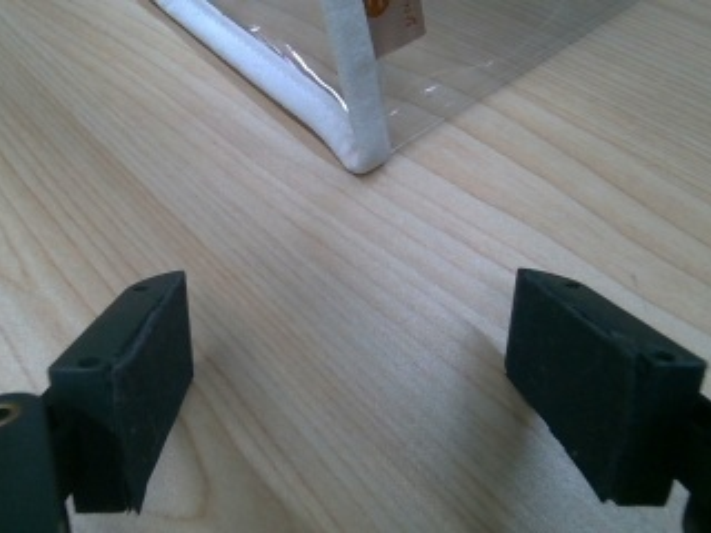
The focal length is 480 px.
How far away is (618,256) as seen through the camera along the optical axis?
125 mm

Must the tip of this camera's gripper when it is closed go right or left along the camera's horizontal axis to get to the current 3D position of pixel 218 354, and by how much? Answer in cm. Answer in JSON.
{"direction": "left", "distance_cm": 2.8}

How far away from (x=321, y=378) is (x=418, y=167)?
0.214ft

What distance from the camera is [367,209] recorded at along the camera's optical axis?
0.126 m

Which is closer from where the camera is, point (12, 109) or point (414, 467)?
point (414, 467)

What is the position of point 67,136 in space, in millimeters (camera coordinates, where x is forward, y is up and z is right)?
(131, 37, -83)

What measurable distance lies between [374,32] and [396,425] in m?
0.089

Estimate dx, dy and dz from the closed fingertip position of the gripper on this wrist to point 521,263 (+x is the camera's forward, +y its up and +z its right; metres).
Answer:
(0.009, 0.007, 0.042)

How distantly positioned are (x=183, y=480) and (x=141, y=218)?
6.5 centimetres

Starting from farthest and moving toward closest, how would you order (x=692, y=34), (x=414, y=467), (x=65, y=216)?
(x=692, y=34) → (x=65, y=216) → (x=414, y=467)

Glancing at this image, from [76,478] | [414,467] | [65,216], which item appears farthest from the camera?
[65,216]

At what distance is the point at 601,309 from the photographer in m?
0.074

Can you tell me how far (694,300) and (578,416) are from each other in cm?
6.8

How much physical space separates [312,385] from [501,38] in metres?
0.133

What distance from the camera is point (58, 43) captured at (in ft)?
0.496

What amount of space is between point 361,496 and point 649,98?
0.145 metres

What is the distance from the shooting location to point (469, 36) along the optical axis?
166 millimetres

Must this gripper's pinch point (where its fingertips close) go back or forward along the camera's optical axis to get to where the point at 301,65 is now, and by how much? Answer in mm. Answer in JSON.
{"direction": "forward", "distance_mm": 30}

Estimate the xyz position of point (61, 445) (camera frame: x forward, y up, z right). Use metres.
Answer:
(0.055, -0.022, -0.036)

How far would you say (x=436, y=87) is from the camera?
15.2 cm

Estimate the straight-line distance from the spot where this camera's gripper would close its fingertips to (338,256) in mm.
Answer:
11

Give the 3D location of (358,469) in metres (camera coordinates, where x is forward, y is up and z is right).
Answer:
(0.094, -0.039, 0.000)

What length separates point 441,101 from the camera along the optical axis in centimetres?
14.9

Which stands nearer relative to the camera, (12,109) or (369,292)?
(369,292)

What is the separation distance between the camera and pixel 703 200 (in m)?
0.137

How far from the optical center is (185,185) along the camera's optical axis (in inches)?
4.94
